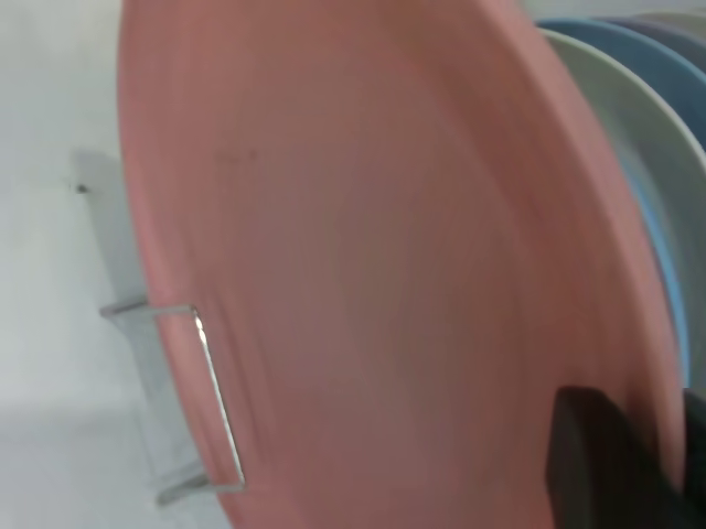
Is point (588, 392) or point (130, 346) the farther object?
point (130, 346)

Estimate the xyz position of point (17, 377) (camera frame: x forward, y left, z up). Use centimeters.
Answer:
(27.9, 13.6, -4.4)

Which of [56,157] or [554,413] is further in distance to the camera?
[56,157]

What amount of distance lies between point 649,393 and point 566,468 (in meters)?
0.019

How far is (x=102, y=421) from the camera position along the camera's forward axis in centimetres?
29.2

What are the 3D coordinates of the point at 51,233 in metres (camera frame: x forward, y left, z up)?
(0.297, 0.130, 0.016)

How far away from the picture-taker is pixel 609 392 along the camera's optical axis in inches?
4.64

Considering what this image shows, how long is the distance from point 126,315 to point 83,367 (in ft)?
0.095

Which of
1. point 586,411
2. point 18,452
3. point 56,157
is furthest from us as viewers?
point 56,157

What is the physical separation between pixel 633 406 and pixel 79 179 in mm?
266

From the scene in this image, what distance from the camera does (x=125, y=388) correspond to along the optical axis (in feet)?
0.981

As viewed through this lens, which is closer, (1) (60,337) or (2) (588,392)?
(2) (588,392)

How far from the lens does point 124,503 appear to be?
0.951 feet

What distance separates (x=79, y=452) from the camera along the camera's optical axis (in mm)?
285

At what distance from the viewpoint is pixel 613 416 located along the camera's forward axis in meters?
0.111

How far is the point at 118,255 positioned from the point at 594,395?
0.798 feet

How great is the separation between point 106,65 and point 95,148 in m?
0.043

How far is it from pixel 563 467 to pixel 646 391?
0.066 feet

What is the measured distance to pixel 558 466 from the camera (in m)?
0.120

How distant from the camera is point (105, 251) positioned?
1.007 ft

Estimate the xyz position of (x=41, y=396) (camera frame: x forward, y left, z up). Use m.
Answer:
(0.282, 0.128, -0.053)

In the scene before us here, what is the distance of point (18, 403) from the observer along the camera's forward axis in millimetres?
278

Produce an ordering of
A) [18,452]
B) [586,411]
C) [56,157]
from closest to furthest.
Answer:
[586,411]
[18,452]
[56,157]
